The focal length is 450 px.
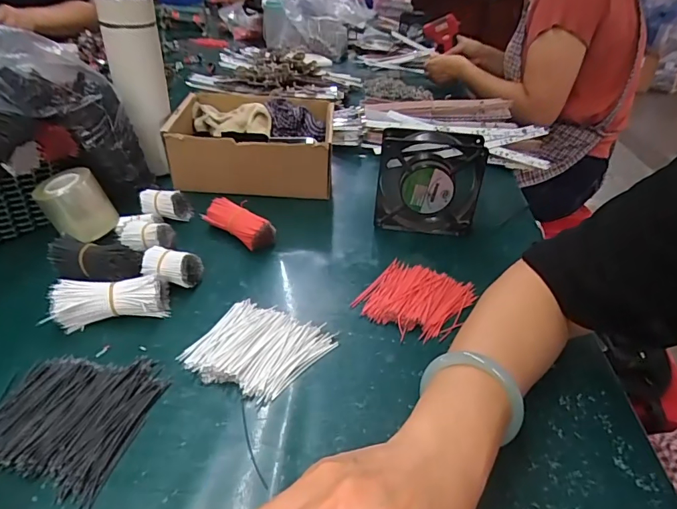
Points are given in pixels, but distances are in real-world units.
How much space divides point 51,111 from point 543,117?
94.0 centimetres

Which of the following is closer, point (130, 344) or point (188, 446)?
point (188, 446)

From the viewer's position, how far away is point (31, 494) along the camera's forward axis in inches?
10.95

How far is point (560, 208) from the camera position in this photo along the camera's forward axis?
1.133 m

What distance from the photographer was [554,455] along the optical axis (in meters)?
0.322

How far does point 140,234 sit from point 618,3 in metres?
1.020

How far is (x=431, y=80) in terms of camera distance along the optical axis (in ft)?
3.631

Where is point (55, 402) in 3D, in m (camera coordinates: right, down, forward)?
(-0.206, 0.107, 0.326)

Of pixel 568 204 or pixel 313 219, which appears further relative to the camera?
pixel 568 204

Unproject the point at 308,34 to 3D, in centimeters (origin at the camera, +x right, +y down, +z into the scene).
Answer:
(-9.2, -68.1, 138.9)

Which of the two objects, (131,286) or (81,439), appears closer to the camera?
(81,439)

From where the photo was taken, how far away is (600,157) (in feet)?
3.533

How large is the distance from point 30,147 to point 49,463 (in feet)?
1.037

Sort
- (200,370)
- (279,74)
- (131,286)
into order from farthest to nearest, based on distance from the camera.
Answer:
1. (279,74)
2. (131,286)
3. (200,370)

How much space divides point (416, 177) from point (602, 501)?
0.349 m

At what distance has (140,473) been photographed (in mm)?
296

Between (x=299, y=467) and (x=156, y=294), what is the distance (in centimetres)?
20.0

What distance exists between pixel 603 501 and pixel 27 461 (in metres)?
0.378

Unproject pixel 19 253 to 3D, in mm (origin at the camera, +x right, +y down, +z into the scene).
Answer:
(-346, -1, 485)

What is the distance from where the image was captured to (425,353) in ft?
1.305

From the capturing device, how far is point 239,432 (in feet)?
1.067

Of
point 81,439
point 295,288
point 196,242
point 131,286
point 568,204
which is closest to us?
point 81,439

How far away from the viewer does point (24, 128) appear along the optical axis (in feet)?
1.391
